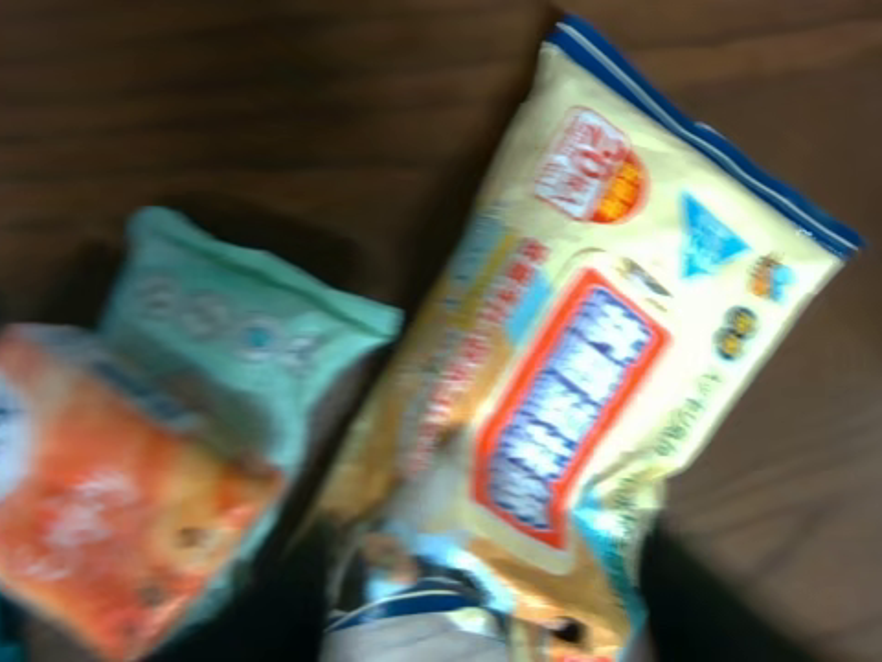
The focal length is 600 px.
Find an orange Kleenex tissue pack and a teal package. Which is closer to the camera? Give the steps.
Orange Kleenex tissue pack: pixel (57, 486), depth ≈ 14.1 cm
Teal package: pixel (241, 333), depth ≈ 16.5 cm
Depths: 14.1 < 16.5
Closer to the camera: orange Kleenex tissue pack
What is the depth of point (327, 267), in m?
0.20
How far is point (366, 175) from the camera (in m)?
0.20
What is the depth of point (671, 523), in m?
0.24
